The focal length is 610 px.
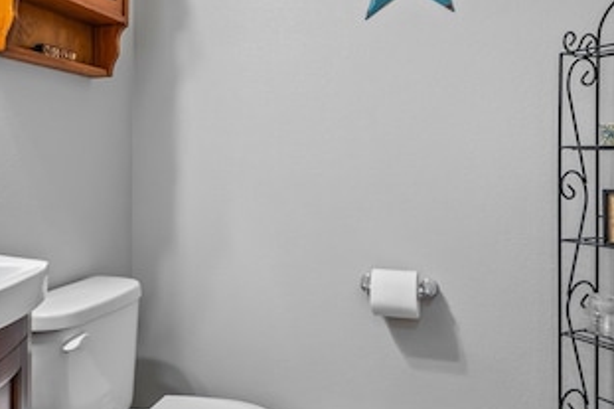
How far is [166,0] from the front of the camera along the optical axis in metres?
1.98

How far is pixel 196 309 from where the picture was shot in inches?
79.7

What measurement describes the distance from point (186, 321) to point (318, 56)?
97cm

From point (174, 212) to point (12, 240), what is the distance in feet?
2.09

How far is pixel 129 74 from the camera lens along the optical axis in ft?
6.59

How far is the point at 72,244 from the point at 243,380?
707 millimetres

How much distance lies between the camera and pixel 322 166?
1.87 meters

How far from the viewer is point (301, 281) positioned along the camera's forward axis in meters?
1.91

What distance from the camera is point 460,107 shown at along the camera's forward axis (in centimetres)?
176

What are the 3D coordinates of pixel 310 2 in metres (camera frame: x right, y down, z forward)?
(0.01, -0.62, 1.85)

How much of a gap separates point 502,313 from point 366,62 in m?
0.79

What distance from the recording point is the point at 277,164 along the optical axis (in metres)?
1.91

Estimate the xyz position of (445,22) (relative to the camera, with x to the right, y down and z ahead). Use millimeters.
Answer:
(374, -510, 1749)

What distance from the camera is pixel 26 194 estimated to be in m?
1.52

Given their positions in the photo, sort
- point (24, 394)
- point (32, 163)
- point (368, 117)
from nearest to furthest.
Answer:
point (24, 394)
point (32, 163)
point (368, 117)

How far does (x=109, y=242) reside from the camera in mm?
1920

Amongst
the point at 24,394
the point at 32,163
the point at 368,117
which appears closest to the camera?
the point at 24,394

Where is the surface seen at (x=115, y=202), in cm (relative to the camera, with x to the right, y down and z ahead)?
(-64, -1, 195)

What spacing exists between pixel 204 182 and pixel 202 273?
0.30 m

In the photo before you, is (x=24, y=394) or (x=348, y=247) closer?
(x=24, y=394)

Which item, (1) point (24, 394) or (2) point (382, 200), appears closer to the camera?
(1) point (24, 394)

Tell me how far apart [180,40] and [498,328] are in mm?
1295

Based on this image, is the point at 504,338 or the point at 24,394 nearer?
the point at 24,394
